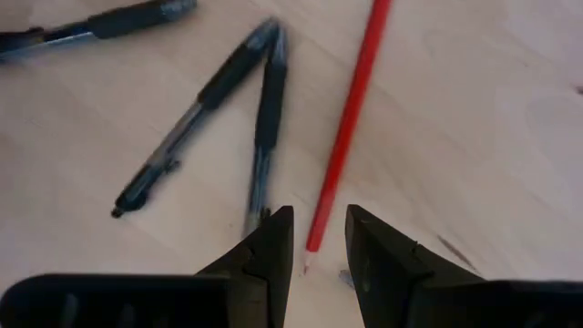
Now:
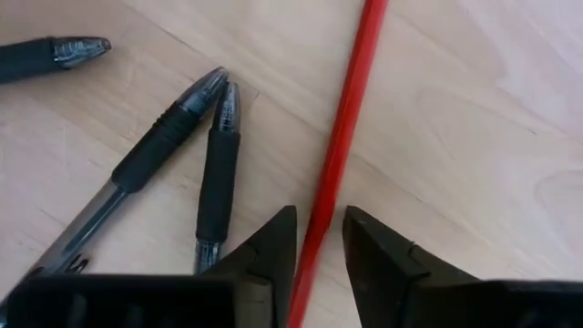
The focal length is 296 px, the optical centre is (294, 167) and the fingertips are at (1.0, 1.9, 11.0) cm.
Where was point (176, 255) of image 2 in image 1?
[239, 160]
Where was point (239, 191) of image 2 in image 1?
[285, 110]
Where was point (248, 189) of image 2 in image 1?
[292, 108]
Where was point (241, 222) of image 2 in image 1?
[287, 134]
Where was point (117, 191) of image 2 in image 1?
[200, 109]
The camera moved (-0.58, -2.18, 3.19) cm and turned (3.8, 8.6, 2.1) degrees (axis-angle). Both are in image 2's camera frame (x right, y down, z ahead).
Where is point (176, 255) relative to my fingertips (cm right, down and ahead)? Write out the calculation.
Match in image 1: (239, 160)
Lens distortion: small
Corrected for the turn = (239, 160) rotated by (-3.8, -8.6, -2.1) degrees = (191, 183)
Disparity in y = 183 - 255 = -72 px
Pixels from centre = 183 - 167 = 16 px
Depth = (focal length * move down - pixels from centre * move ahead) / disparity = (296 * (-2.18) - 16 * 3.19) / (-72) = (-645.28 - 51.04) / (-72) = -696.32 / (-72) = 9.7 cm
Right of the camera = (x - centre x) * depth / focal length = (176 - 294) * 9.7 / 296 = -3.9 cm
Down from the camera = (y - centre y) * depth / focal length = (255 - 167) * 9.7 / 296 = 2.9 cm
From the fingertips = (right, down, depth) - fingertips = (-3.9, 2.9, 9.7) - (1.0, 1.9, 11.0) = (-4.9, 1.0, -1.3) cm
Between the fingers? maybe
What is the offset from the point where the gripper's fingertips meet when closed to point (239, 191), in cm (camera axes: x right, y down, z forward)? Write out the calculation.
Match in image 1: (285, 110)
Lens distortion: small
Corrected for the turn = (285, 110) rotated by (-3.8, -8.6, -2.1) degrees = (239, 131)
Disparity in y = 131 - 191 = -60 px
Pixels from centre = 131 - 167 = -36 px
Depth = (focal length * move down - pixels from centre * move ahead) / disparity = (296 * (-2.18) - (-36) * 3.19) / (-60) = (-645.28 - (-114.84)) / (-60) = -530.44 / (-60) = 8.8 cm
Right of the camera = (x - centre x) * depth / focal length = (239 - 294) * 8.8 / 296 = -1.6 cm
Down from the camera = (y - centre y) * depth / focal length = (191 - 167) * 8.8 / 296 = 0.7 cm
From the fingertips = (right, down, depth) - fingertips = (-1.6, 0.7, 8.8) - (1.0, 1.9, 11.0) = (-2.6, -1.2, -2.2) cm
Between the fingers? no
